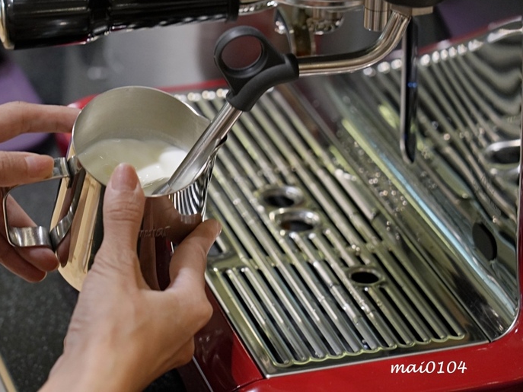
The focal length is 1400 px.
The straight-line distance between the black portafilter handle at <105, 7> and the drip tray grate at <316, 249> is twenty-one centimetres.
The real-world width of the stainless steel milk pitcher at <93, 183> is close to eight centimetres.
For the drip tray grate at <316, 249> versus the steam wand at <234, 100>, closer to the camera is the steam wand.
